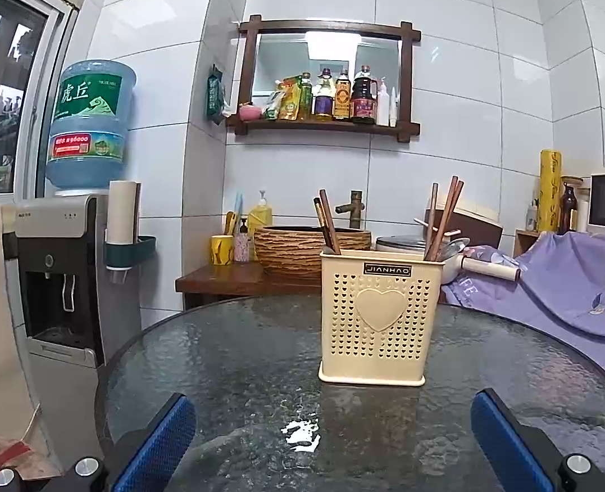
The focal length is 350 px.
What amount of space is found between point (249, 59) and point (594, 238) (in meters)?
1.494

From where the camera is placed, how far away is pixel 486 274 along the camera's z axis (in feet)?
2.911

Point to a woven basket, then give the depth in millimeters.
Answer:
(296, 248), 986 millimeters

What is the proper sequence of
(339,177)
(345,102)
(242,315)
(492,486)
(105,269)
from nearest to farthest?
(492,486) < (242,315) < (105,269) < (345,102) < (339,177)

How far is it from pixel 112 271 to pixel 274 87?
99.9 cm

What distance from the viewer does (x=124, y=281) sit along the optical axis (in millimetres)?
954

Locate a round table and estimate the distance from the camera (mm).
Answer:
[369,456], 253 mm

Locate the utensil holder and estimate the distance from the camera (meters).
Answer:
[380,324], 0.379 meters

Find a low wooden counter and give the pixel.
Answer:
[223,276]

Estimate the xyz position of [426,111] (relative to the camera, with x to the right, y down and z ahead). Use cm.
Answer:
(50.8, -58.9, 132.9)

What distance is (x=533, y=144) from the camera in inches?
51.02

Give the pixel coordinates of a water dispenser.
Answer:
(66, 276)

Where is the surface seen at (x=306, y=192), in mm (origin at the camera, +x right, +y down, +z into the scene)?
(14, -218, 1398)

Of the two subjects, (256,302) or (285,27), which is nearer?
(256,302)

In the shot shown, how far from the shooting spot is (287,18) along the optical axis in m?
1.329

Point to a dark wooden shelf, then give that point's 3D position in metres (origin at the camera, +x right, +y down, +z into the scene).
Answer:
(324, 125), at (0.077, -0.472, 1.284)

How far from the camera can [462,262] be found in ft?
3.091

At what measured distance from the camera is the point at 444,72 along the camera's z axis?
130.3 cm

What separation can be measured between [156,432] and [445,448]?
0.278 meters

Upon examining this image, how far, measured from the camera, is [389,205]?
1.378 meters

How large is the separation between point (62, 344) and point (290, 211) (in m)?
0.982

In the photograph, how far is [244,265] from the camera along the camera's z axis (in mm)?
1247
